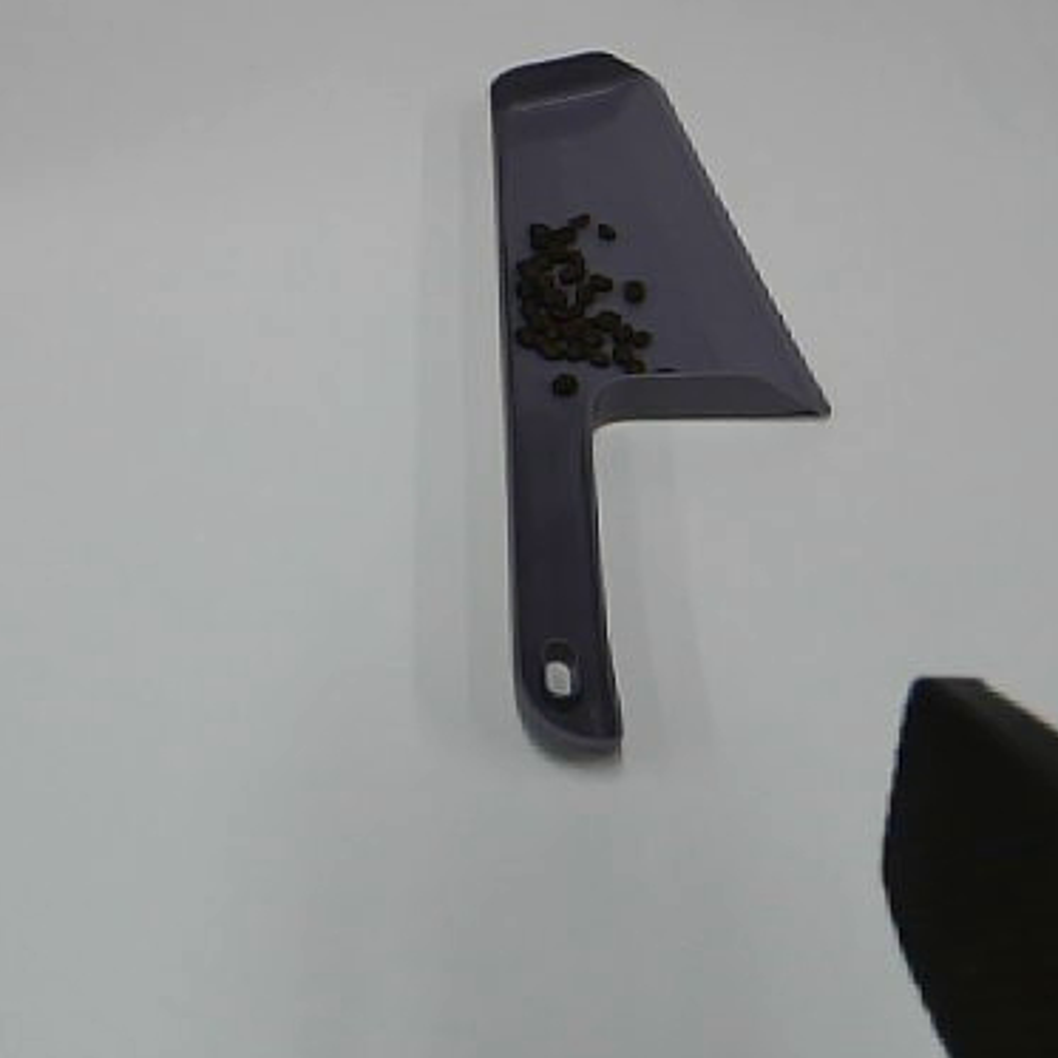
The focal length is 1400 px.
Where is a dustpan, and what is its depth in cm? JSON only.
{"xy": [645, 163], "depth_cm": 59.8}
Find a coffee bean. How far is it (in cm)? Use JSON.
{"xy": [574, 299], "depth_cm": 54.3}
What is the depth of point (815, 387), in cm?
50.8
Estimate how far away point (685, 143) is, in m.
0.605
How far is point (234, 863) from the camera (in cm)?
38.8
